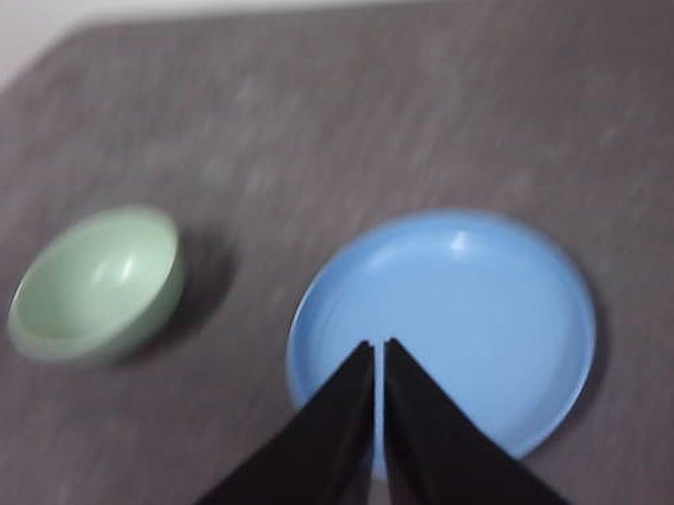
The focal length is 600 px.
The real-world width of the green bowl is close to 130 mm.
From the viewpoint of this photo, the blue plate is 416 mm away.
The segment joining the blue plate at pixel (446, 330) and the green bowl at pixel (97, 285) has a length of 301 mm.
